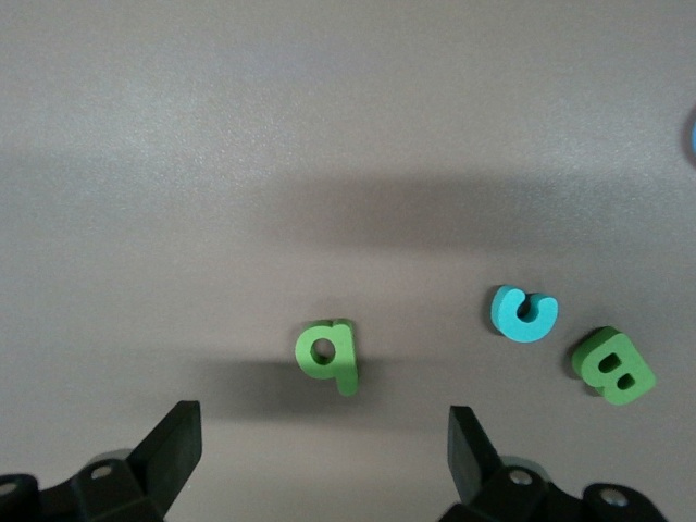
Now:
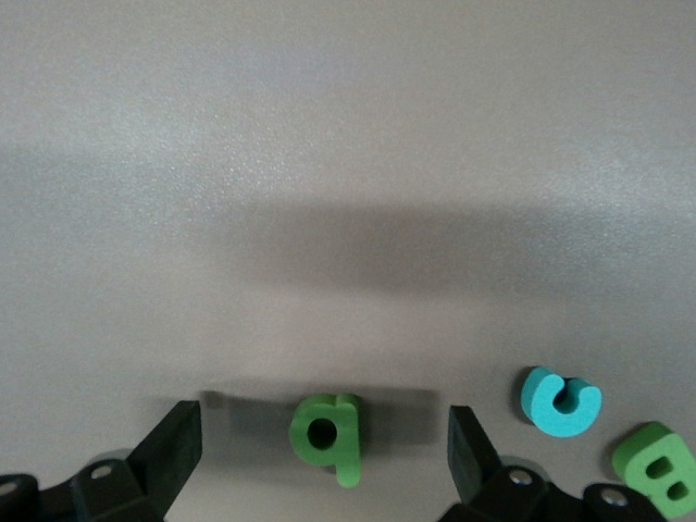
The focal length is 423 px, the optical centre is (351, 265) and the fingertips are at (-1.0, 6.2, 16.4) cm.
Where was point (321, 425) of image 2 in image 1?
[321, 344]
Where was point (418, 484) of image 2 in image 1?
[408, 392]
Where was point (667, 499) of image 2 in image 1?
[617, 389]
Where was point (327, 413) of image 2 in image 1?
[326, 334]
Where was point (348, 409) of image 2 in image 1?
[343, 330]
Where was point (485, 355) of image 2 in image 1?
[458, 278]
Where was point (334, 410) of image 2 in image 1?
[332, 331]
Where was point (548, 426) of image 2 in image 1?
[515, 335]
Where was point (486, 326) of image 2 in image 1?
[462, 262]
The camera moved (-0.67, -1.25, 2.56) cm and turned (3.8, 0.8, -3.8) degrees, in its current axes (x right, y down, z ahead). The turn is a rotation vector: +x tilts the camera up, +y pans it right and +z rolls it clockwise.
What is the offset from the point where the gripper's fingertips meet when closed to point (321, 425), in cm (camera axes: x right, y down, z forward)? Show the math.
Same point in image 1: (321, 344)
Lens distortion: small
Corrected for the turn = (321, 344) rotated by (-3.8, -0.8, 3.8) degrees = (308, 371)
Disparity in y = 371 - 425 = -54 px
Pixels from centre = 371 - 265 = 106 px
Depth = (focal length * move down - pixels from centre * move ahead) / disparity = (423 * (-1.25) - 106 * 2.56) / (-54) = (-528.75 - 271.36) / (-54) = -800.11 / (-54) = 14.8 cm
Right of the camera = (x - centre x) * depth / focal length = (321 - 351) * 14.8 / 423 = -1.0 cm
Down from the camera = (y - centre y) * depth / focal length = (425 - 265) * 14.8 / 423 = 5.6 cm
From the fingertips = (right, down, depth) - fingertips = (-1.0, 5.6, 14.8) - (-1.0, 6.2, 16.4) = (0.0, -0.6, -1.6) cm
Is that point where the fingertips would close? yes
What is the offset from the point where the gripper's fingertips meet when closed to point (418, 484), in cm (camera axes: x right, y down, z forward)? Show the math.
Same point in image 1: (408, 392)
Lens distortion: small
Corrected for the turn = (408, 392) rotated by (-3.8, -0.8, 3.8) degrees = (394, 426)
Disparity in y = 426 - 484 = -58 px
Pixels from centre = 426 - 265 = 161 px
Depth = (focal length * move down - pixels from centre * move ahead) / disparity = (423 * (-1.25) - 161 * 2.56) / (-58) = (-528.75 - 412.16) / (-58) = -940.91 / (-58) = 16.2 cm
Right of the camera = (x - centre x) * depth / focal length = (418 - 351) * 16.2 / 423 = 2.6 cm
Down from the camera = (y - centre y) * depth / focal length = (484 - 265) * 16.2 / 423 = 8.4 cm
From the fingertips = (right, down, depth) - fingertips = (2.6, 8.4, 16.2) - (-1.0, 6.2, 16.4) = (3.6, 2.2, -0.2) cm
Is that point where the fingertips would close? no
